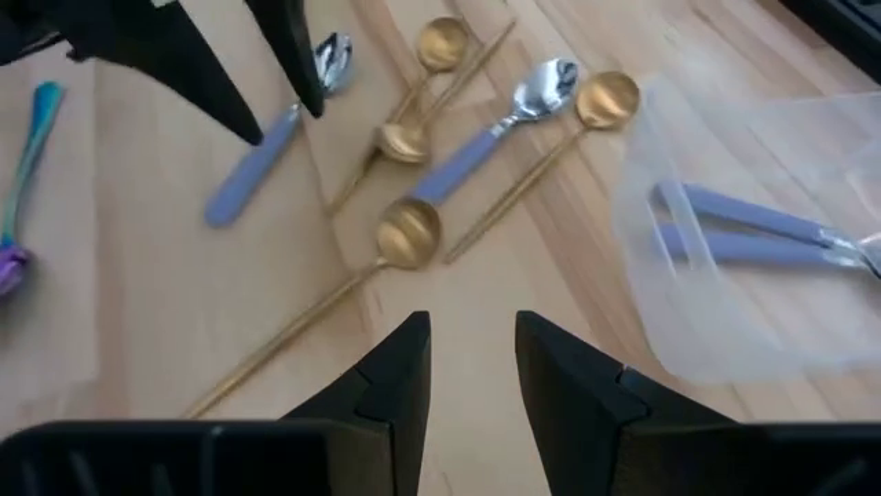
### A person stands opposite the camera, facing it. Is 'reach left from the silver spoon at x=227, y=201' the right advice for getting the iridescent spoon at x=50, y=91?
no

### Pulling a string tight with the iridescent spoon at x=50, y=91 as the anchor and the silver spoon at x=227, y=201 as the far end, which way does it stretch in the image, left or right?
right

